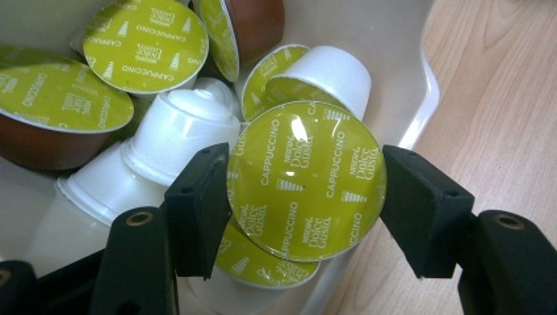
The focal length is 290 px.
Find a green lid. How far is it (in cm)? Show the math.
Pixel: (306, 183)
Edges: (306, 101), (306, 260)
Apparent size = 260 - 101 = 159 px
Actual size ≈ 4.6 cm
Distance from the camera = focal length * actual size / apparent size = 290 * 4.6 / 159 = 8.4 cm
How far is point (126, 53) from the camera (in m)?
0.126
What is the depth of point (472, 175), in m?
0.162
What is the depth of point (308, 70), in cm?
12.3
